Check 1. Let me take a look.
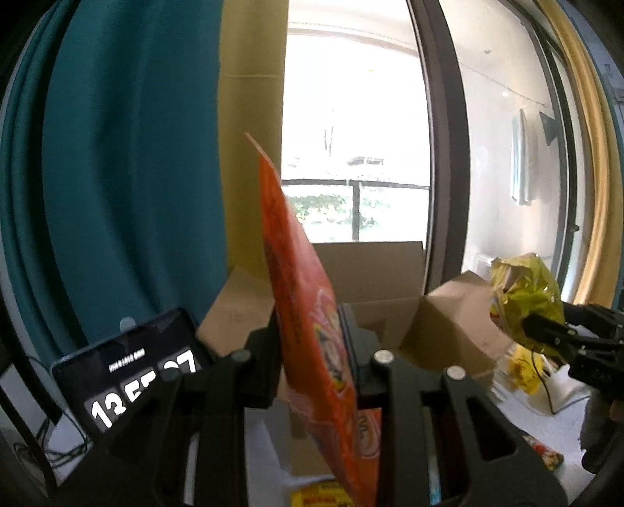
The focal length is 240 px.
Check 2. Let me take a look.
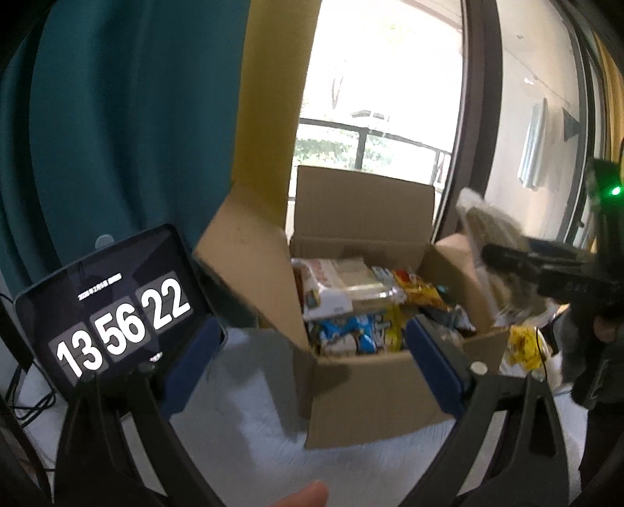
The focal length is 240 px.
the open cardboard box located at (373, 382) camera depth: 17.3 centimeters
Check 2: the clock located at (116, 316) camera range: 19.3 centimeters
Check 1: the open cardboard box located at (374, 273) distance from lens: 44.2 centimeters
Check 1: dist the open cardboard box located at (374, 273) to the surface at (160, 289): 36.8 centimeters
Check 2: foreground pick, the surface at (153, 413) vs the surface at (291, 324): the surface at (153, 413)
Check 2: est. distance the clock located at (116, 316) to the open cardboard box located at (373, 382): 27.0 centimeters
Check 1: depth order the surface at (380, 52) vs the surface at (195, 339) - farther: the surface at (380, 52)
